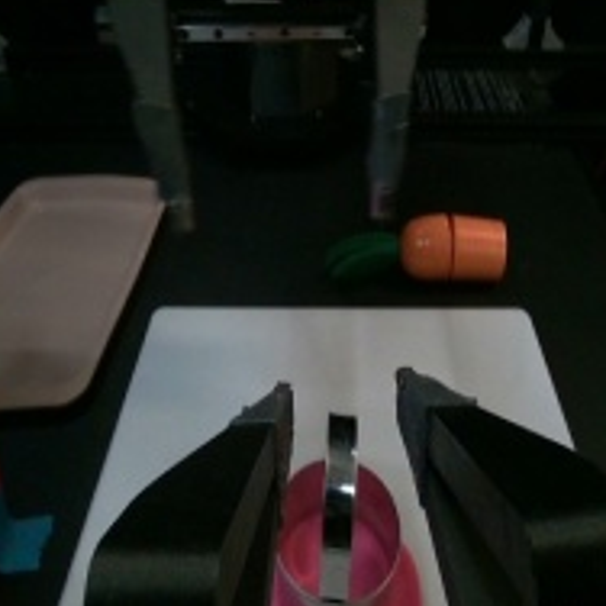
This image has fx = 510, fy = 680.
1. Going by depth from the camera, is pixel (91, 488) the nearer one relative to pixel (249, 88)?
Yes
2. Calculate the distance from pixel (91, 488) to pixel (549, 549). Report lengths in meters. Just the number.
0.252
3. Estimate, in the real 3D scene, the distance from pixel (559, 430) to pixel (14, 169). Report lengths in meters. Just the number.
0.503
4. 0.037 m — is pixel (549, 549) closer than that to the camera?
No
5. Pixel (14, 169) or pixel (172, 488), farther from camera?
pixel (14, 169)
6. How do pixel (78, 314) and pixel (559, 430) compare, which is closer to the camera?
pixel (559, 430)
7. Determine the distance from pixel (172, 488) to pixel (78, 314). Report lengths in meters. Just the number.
0.301
